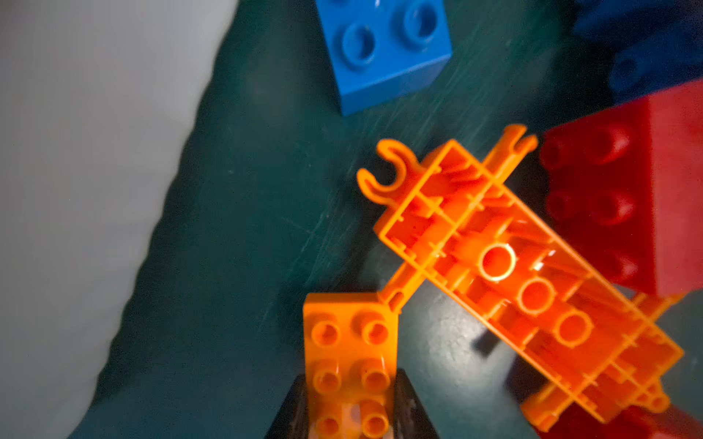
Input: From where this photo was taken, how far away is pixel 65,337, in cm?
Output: 6.1 cm
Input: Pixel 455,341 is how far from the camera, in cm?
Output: 9.8 cm
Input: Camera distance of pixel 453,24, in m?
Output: 0.079 m
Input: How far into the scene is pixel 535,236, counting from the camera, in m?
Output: 0.069 m
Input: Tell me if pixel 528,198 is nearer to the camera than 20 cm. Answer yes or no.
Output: Yes
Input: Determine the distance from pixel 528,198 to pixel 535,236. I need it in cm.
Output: 2.7 cm
